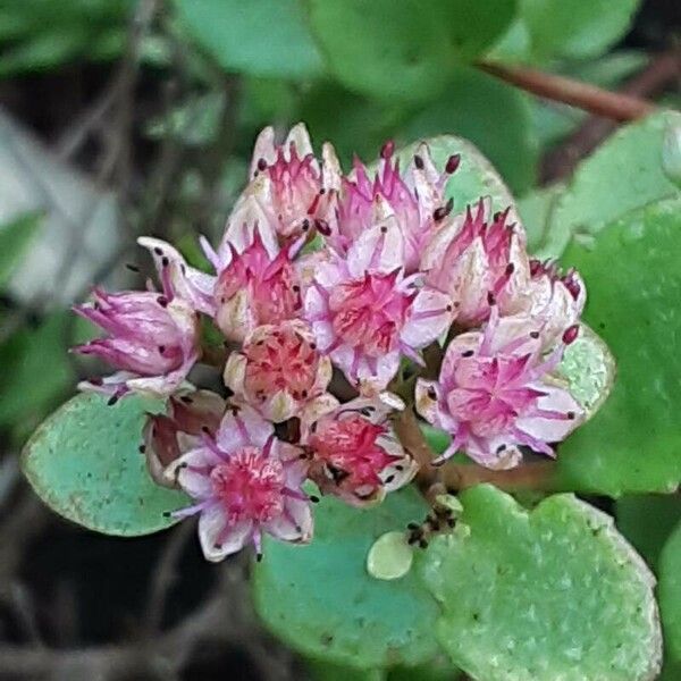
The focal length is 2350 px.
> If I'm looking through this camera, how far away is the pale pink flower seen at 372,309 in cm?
17.8cm
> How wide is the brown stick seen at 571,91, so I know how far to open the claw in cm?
0.2cm
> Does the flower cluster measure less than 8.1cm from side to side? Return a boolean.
true
